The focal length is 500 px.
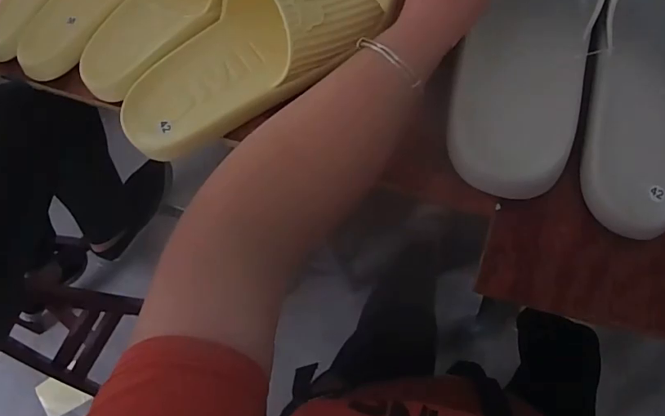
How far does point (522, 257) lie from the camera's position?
1.013ft

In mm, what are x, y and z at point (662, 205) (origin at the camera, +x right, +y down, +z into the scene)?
(223, 6, 288)

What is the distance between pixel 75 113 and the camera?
29.55 inches

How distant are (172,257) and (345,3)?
0.680 feet

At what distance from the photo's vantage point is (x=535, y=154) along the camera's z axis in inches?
12.00

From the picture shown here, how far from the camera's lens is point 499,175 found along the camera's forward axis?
30.9 cm

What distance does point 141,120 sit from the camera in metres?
0.346

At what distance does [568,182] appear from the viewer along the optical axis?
314mm

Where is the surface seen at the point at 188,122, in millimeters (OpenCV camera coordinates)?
(-104, -61, 350)

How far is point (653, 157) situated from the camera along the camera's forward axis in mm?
295

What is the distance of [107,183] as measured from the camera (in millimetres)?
882

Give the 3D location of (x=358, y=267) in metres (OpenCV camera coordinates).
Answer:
(0.048, 0.111, 0.937)

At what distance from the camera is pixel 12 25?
39.6 centimetres
